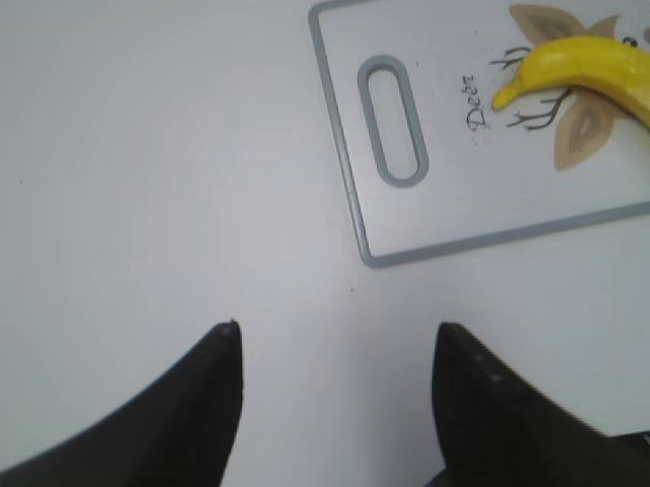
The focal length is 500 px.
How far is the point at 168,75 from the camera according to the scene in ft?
1.371

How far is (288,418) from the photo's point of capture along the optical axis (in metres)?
0.378

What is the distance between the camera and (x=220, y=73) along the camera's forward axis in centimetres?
41.5

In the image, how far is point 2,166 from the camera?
1.367ft

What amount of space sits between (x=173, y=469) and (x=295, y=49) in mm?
387

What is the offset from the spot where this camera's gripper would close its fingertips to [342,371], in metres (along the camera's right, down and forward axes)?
(0.009, 0.077, 0.260)

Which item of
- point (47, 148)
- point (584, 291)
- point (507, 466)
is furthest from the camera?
point (47, 148)

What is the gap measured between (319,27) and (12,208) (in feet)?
0.956

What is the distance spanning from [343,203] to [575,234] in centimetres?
17.9

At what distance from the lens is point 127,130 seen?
414 mm

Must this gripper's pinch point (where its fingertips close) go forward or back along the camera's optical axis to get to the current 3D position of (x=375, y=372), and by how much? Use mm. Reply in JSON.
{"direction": "forward", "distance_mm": 259}

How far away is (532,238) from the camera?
15.17 inches

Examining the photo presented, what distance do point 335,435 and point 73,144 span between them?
31.4 cm

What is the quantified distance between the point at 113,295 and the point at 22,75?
0.673ft

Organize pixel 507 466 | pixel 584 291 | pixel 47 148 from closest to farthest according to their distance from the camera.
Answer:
pixel 507 466 → pixel 584 291 → pixel 47 148

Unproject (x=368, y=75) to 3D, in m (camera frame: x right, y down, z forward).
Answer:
(0.032, -0.124, 0.402)

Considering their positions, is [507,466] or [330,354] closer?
[507,466]

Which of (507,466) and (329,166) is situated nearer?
(507,466)

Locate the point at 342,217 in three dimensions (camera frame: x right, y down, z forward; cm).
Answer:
(1.2, -0.9, 39.5)

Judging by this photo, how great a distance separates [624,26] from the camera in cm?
39.5

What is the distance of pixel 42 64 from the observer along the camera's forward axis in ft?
1.397

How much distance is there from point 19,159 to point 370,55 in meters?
0.301

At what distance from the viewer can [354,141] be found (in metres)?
0.396

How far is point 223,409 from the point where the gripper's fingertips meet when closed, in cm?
3.0

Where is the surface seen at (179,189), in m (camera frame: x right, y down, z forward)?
(-0.121, -0.032, 0.406)

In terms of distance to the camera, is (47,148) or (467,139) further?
(47,148)

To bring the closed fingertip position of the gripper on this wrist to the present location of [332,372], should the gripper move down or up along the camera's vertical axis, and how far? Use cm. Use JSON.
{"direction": "down", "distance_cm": 7.8}
